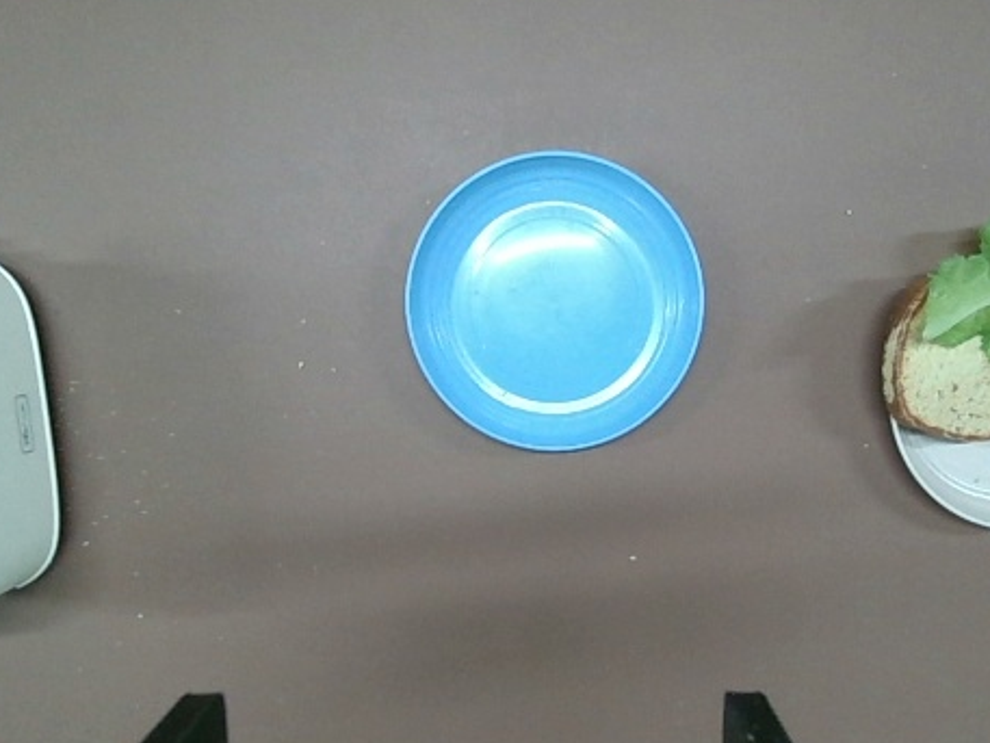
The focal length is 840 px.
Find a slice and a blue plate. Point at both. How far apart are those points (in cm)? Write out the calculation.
Slice: at (945, 393), depth ≈ 56.0 cm
Blue plate: at (555, 274), depth ≈ 57.5 cm
Gap across the image ≈ 27.3 cm
Depth gap = 57.5 − 56.0 = 1.5 cm
Straight-line distance = √(gap across the image² + depth gap²) = √(27.3² + 1.5²) = 27.3 cm
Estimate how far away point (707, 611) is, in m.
0.607
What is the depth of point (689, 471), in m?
0.597
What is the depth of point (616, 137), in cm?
57.4
